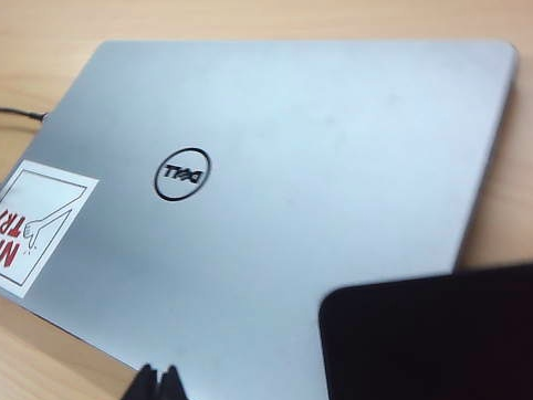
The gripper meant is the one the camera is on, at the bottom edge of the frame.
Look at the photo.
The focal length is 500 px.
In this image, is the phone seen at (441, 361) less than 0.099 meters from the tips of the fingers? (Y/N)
N
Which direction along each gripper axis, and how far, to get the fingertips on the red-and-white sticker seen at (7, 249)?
left: 0.134 meters, then down: 0.133 meters, then forward: 0.209 meters
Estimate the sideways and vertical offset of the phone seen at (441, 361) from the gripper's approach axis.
right: 0.094 meters, then down: 0.071 meters
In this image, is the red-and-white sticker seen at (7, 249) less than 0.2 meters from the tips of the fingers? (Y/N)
N
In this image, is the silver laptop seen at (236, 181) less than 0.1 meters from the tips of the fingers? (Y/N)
N
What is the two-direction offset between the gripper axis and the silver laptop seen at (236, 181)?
right: 0.021 meters, then down: 0.066 meters
